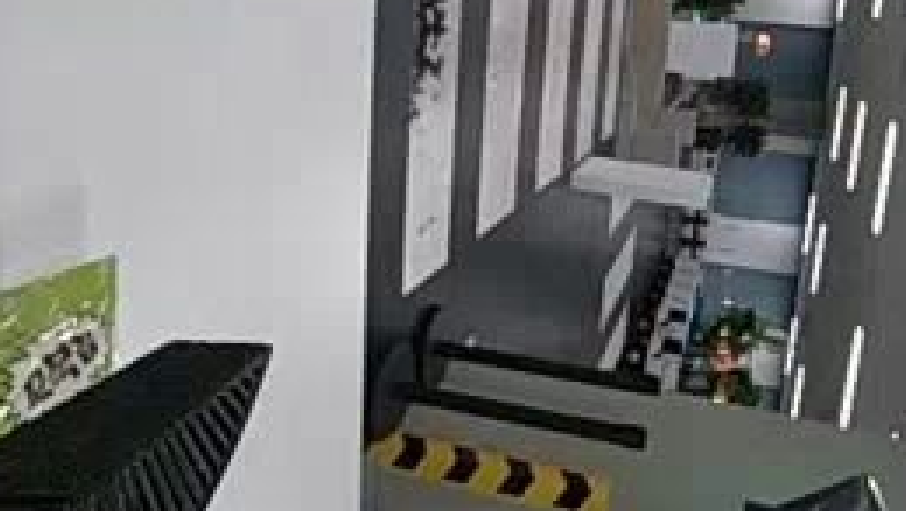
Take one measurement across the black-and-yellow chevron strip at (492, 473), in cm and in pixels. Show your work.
Physical span ≈ 77.8 cm
Edge pixels: (379, 445), (607, 502)
Apparent span = √((607 − 379)² + (502 − 445)²) = 235 px
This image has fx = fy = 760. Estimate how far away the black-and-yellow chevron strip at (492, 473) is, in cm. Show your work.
Distance from the camera = focal length × physical span / apparent span = 760 × 77.8 / 235 = 251.6 cm
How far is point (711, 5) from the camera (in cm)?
984.0
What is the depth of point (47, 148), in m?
0.36
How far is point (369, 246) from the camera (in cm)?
234.7
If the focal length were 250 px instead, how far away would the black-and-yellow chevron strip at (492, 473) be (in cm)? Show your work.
Distance from the camera = focal length × physical span / apparent span = 250 × 77.8 / 235 = 82.8 cm
